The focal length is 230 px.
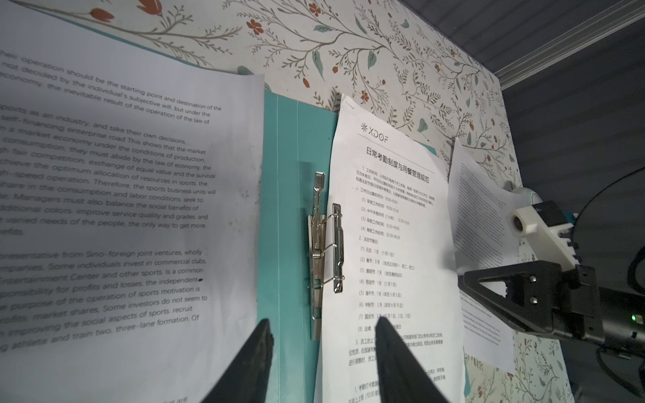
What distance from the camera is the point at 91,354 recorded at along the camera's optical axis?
119 millimetres

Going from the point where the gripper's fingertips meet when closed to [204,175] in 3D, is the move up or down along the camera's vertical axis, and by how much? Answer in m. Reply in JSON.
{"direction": "up", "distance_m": 0.068}

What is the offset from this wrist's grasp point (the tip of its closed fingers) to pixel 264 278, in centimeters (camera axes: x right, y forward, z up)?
(-4.4, 8.0, -0.5)

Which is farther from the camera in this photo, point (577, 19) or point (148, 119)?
point (577, 19)

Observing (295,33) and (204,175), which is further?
(295,33)

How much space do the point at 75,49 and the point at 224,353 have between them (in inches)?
7.86

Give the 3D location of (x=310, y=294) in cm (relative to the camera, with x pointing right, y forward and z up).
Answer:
(-1.0, 18.9, -7.3)

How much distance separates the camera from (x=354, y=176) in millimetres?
241

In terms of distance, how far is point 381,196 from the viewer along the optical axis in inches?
10.19

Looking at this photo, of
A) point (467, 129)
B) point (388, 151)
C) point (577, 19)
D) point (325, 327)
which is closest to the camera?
point (325, 327)

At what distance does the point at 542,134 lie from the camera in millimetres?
571

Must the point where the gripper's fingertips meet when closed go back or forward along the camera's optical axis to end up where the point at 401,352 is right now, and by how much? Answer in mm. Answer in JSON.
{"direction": "back", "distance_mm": 21}

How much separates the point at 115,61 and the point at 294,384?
245 millimetres

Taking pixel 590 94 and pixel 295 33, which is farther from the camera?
pixel 590 94

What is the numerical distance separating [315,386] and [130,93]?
240 millimetres

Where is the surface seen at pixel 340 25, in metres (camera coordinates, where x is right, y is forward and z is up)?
(0.023, 0.281, 0.205)

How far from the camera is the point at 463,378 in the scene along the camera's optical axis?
27.7cm

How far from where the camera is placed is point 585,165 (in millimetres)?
508

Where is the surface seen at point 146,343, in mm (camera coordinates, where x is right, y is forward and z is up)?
(-102, 131, -77)

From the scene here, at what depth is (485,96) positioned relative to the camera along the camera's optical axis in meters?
0.51

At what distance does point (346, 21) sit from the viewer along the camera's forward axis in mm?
289

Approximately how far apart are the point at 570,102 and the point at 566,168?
0.480 ft

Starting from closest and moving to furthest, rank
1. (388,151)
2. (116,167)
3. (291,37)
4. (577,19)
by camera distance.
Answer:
(116,167), (291,37), (388,151), (577,19)

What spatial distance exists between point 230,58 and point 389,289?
0.26m

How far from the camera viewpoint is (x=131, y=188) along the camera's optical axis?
0.14 metres

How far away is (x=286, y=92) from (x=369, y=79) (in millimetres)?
130

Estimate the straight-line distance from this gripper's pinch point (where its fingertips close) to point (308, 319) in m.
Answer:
0.10
